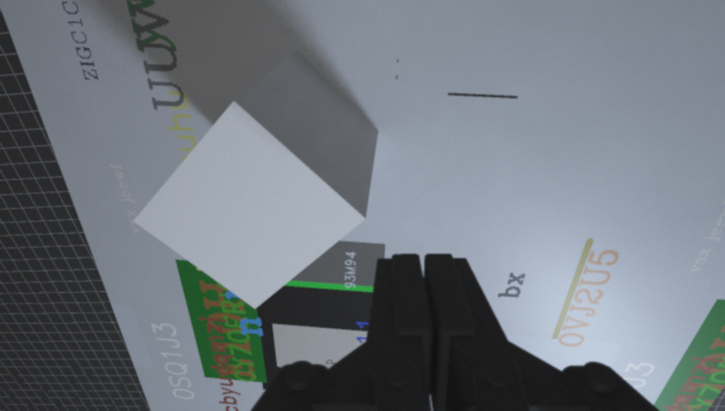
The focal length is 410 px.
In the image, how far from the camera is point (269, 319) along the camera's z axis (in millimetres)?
264

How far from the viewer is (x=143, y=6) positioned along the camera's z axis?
176 mm

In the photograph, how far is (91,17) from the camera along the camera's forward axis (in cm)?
18.0

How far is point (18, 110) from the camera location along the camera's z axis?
206 mm

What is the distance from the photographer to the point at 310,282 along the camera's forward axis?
246 millimetres

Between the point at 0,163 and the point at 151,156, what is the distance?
8.7cm

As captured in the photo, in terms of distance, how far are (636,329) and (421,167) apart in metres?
0.164

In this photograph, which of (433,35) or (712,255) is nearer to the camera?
(433,35)

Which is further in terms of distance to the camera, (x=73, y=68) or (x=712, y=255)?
(x=712, y=255)

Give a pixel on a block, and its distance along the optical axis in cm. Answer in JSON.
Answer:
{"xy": [268, 183], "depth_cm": 12.4}

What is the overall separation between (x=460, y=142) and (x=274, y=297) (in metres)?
0.144

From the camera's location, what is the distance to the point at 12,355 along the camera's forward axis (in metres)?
0.305

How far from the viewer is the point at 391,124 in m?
0.193

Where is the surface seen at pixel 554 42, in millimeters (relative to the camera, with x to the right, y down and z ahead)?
(79, -67, 170)

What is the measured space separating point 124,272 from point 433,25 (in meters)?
0.225

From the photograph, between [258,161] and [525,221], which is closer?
[258,161]

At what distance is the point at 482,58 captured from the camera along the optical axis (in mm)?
176

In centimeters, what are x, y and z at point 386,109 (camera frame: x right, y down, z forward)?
(1.1, -4.4, 19.0)
